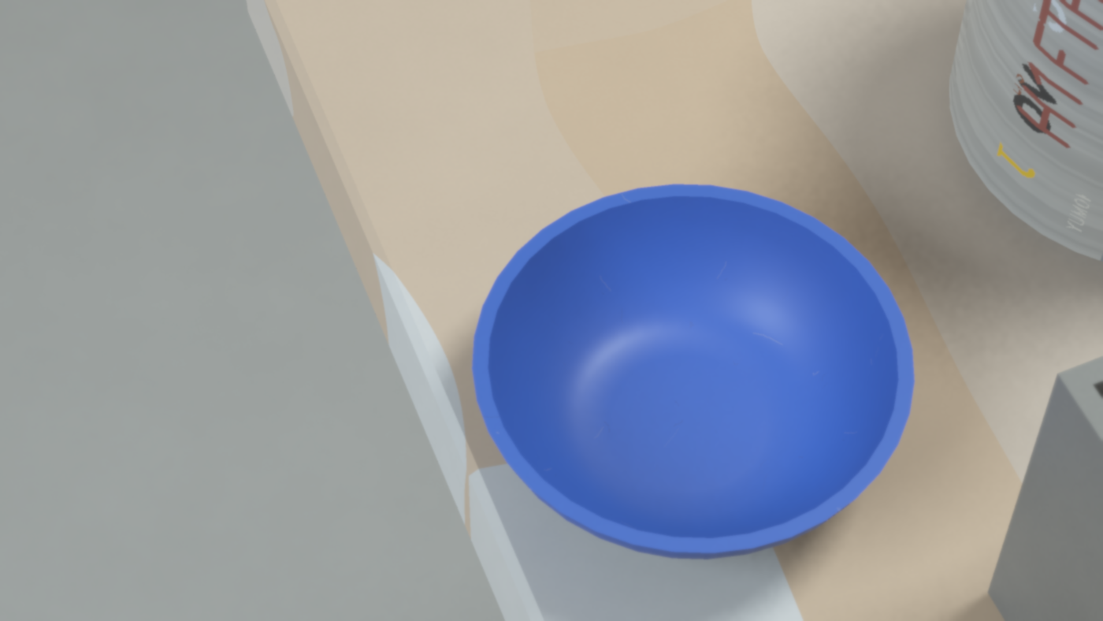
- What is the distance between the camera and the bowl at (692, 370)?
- 482 mm.
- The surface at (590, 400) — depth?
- 478 mm.
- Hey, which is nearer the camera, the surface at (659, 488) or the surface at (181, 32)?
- The surface at (659, 488).
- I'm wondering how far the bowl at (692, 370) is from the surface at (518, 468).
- 54 mm.
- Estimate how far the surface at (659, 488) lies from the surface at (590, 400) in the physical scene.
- 24 mm.
